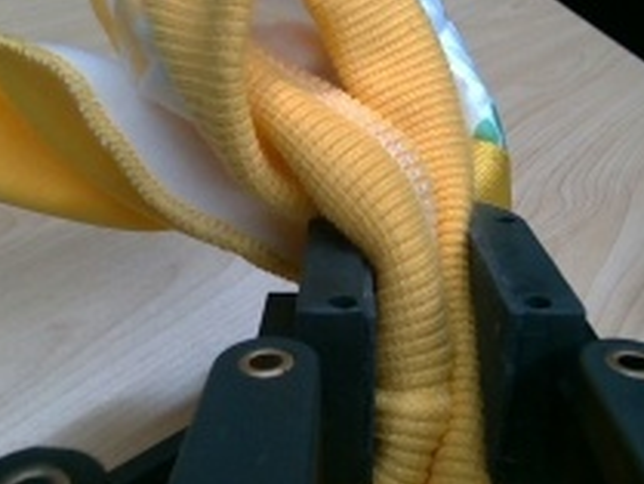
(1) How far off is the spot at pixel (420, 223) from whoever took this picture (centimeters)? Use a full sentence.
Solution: From the viewpoint of this photo, the spot at pixel (420, 223) is 8.9 cm away.
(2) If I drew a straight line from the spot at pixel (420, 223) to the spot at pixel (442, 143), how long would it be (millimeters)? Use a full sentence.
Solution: The Euclidean distance from the spot at pixel (420, 223) to the spot at pixel (442, 143) measures 15 mm.
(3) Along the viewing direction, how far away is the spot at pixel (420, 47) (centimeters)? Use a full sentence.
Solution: Measured from the camera, the spot at pixel (420, 47) is 9.7 cm away.
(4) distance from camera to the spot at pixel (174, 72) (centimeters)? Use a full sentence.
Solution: The spot at pixel (174, 72) has a depth from the camera of 9.3 cm.
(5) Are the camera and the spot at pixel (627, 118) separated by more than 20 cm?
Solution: Yes
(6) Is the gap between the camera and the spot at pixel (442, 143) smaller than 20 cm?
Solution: Yes
